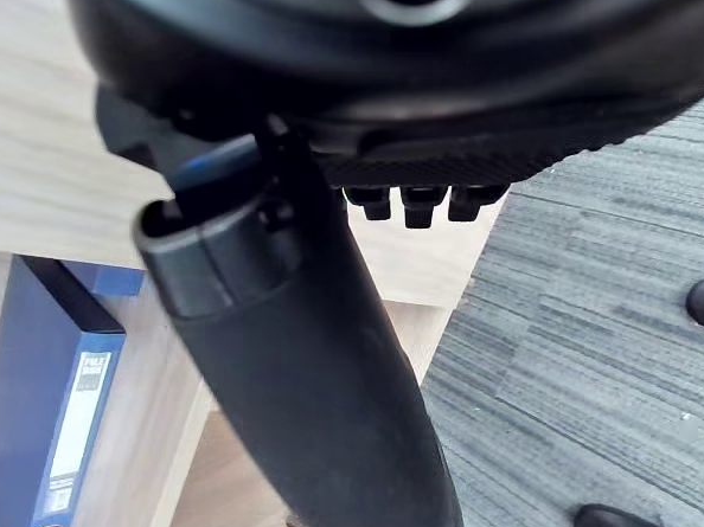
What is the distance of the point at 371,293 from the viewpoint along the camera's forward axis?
0.061 m

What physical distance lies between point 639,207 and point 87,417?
0.716 meters

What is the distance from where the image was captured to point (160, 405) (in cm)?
28.4

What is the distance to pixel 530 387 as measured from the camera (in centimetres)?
55.1

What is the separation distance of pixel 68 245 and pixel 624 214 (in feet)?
2.066

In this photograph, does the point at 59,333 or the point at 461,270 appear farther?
the point at 461,270

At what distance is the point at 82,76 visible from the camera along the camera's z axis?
132 millimetres

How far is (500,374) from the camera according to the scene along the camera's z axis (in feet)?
1.897

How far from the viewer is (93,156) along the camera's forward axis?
0.471ft

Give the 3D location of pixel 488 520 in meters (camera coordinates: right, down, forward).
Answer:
(0.222, 0.416, 0.561)

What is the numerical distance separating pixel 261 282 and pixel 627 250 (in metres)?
0.612

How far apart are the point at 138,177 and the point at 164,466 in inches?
9.11

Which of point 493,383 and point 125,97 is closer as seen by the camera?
point 125,97

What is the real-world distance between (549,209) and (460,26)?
0.613 metres

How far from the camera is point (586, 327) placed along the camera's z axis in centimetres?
51.9

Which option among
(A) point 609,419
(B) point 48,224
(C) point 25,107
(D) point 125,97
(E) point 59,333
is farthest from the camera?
(A) point 609,419

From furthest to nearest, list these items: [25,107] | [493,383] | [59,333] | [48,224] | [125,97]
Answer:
[493,383]
[59,333]
[48,224]
[25,107]
[125,97]

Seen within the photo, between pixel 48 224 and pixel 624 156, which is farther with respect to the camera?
pixel 624 156

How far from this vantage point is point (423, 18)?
39mm

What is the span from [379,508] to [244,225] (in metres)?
0.055

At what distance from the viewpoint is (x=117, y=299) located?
342 mm

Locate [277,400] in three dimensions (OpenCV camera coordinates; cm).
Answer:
(-1.1, 2.1, 5.4)

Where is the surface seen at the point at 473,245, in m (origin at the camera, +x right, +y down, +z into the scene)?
(0.207, -0.031, 0.602)
